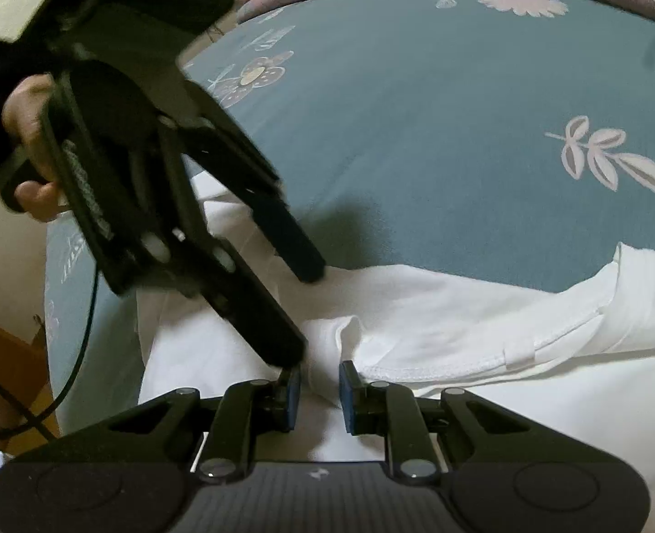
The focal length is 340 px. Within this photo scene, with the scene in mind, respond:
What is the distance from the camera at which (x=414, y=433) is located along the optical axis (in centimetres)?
6.9

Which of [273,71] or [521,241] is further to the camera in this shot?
[273,71]

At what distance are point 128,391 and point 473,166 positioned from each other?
0.337 m

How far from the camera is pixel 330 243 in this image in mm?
234

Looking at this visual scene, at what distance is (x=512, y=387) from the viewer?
0.134 meters

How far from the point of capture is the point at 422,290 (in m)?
0.179

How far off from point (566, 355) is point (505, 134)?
0.562 feet

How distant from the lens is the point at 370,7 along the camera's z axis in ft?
1.668

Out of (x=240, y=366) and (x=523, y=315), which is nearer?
(x=523, y=315)

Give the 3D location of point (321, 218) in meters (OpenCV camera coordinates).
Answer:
(-0.005, -0.036, 0.251)

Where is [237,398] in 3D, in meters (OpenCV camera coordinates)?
(-0.025, 0.037, 0.087)

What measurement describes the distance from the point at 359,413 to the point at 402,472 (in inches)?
1.63

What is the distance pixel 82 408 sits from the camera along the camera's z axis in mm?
270

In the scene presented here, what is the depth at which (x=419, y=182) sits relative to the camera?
0.228 metres

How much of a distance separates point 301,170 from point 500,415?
26.3 centimetres

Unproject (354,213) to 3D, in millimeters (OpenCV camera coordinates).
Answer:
(19, -38, 238)

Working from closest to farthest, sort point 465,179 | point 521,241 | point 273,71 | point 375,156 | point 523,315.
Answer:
point 523,315 < point 521,241 < point 465,179 < point 375,156 < point 273,71

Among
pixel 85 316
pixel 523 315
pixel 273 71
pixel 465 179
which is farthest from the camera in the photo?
pixel 273 71

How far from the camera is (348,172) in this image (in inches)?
10.43

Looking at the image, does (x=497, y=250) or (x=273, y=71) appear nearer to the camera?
(x=497, y=250)

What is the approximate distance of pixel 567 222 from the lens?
0.537ft

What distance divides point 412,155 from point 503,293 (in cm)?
13.5

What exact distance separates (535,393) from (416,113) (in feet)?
0.795
